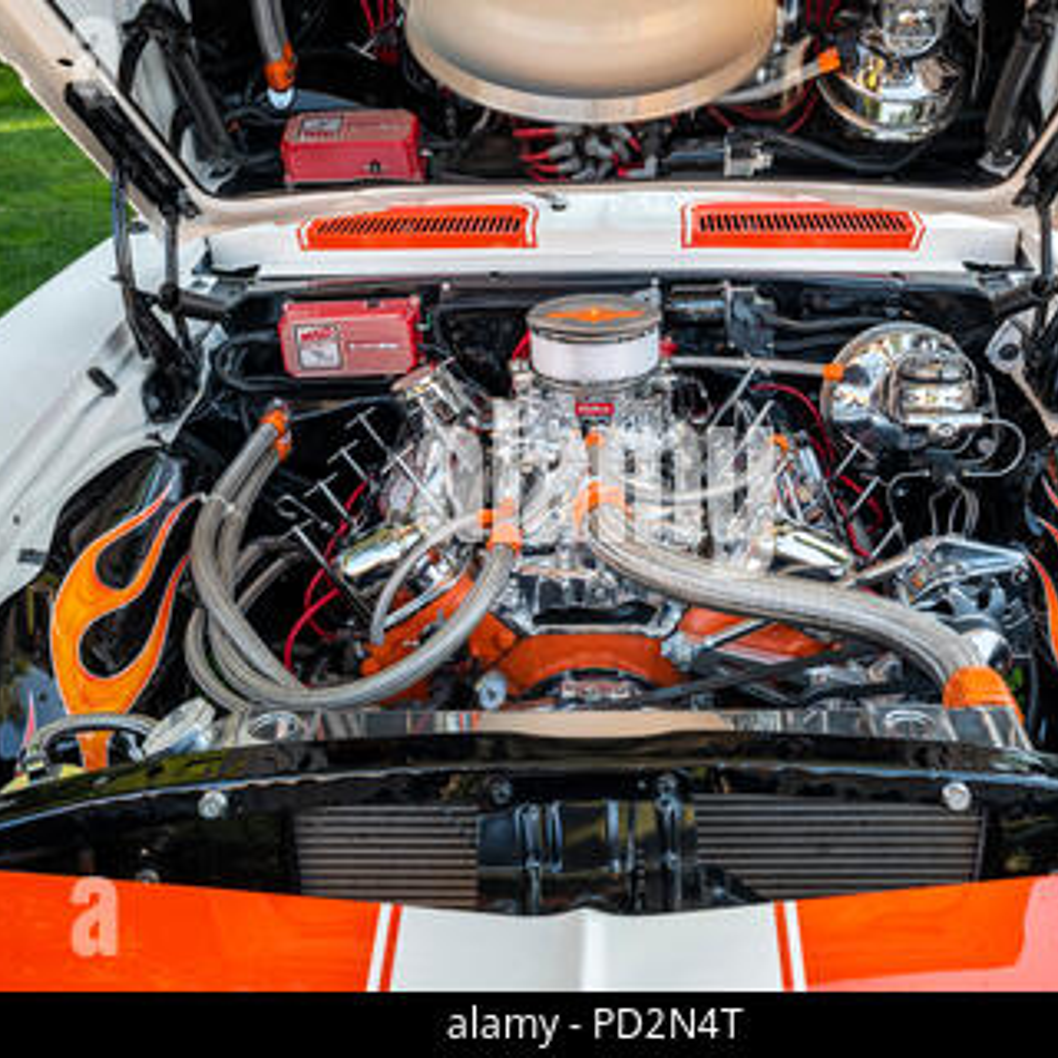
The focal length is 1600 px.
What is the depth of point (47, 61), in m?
1.744
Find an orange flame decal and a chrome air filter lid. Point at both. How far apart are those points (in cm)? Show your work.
Orange flame decal: at (97, 606), depth ~ 167.5 cm
Chrome air filter lid: at (593, 338), depth ~ 180.6 cm
Gap across the image ~ 59.7 cm
Depth gap = 180.6 - 167.5 = 13.1 cm
Straight-line distance = sqrt(gap across the image**2 + depth gap**2) = sqrt(59.7**2 + 13.1**2) = 61.1 cm
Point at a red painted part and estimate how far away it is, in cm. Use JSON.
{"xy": [424, 229], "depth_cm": 213.5}
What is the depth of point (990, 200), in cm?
199.4
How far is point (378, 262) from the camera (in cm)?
210.8
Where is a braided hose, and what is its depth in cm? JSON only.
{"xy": [781, 600], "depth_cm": 156.9}
